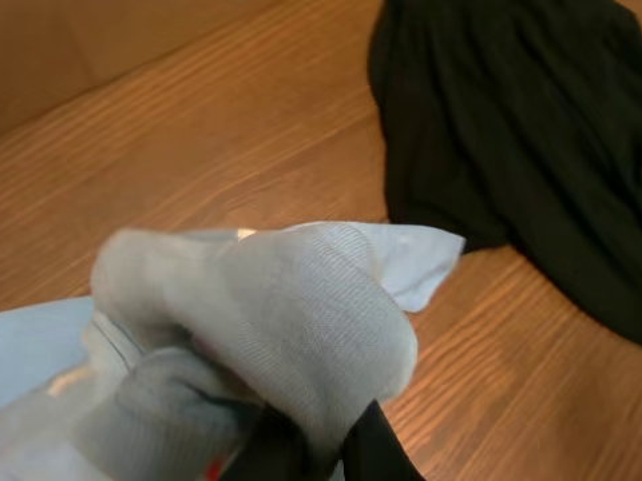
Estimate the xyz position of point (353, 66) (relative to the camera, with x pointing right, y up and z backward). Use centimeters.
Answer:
(3.5, 18.7, -46.5)

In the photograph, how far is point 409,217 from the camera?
40.3 cm

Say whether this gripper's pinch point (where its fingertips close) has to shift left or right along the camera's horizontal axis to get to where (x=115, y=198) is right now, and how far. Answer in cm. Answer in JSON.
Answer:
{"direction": "left", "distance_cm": 17.8}

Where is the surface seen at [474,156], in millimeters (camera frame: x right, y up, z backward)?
(150, 82, -424)

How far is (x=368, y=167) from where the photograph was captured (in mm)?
428

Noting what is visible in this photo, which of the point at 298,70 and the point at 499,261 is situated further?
the point at 298,70

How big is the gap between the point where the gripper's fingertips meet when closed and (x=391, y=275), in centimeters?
28.3

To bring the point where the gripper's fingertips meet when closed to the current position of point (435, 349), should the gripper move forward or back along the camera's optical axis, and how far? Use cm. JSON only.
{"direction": "forward", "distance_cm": 28.6}

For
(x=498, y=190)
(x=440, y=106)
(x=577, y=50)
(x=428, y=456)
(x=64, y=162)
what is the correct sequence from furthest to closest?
(x=577, y=50) > (x=440, y=106) > (x=498, y=190) > (x=64, y=162) > (x=428, y=456)

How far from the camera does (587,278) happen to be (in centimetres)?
41.8

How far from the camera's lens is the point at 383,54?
0.47 m

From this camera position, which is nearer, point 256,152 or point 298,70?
point 256,152

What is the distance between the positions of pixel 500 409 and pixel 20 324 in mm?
378

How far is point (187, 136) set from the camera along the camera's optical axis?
40.7cm

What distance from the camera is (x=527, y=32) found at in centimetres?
49.8

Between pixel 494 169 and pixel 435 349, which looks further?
pixel 494 169

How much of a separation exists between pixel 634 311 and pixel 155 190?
46.7cm

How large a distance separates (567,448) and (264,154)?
378 millimetres

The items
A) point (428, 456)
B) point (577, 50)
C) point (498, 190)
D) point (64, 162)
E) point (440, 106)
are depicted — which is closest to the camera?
point (428, 456)

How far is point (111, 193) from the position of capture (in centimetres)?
37.7

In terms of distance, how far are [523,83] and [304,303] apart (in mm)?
491

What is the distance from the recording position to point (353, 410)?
0.08m

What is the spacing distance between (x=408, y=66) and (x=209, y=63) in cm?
20.6

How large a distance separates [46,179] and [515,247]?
435 mm

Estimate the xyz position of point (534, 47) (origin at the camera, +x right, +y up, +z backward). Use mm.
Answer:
(244, 221, -492)

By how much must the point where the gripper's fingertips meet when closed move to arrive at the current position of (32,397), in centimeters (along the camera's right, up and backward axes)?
(-17.2, -6.0, -16.3)

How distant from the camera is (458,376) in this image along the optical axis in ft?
1.24
